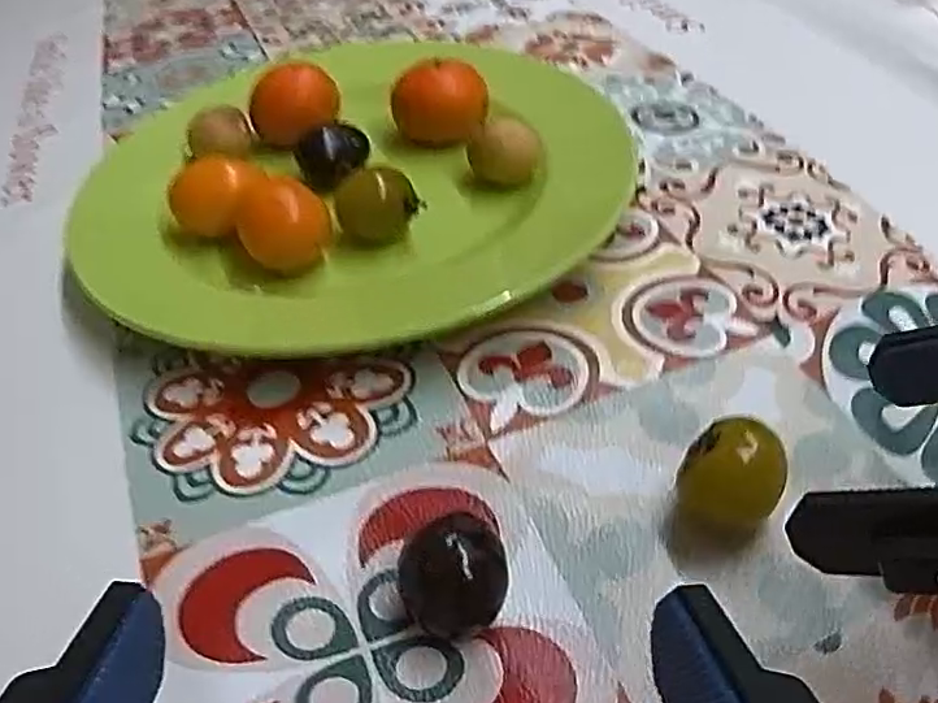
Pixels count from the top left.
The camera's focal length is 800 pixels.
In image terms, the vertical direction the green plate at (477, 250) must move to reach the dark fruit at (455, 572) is down.
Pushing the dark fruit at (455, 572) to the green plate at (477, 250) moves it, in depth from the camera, farther
